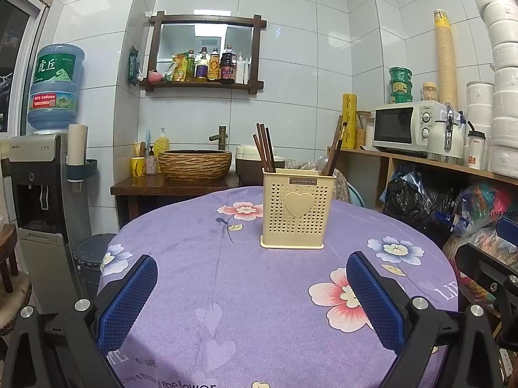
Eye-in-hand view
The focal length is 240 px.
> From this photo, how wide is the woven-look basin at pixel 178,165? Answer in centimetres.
14.3 cm
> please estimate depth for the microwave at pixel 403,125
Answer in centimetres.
96.9 cm
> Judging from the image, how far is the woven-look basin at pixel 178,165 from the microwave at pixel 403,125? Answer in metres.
1.111 m
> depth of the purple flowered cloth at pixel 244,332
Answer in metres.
0.238 m
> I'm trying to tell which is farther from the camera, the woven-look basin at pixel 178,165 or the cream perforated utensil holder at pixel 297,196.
the woven-look basin
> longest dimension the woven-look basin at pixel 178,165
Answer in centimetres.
34.3 cm
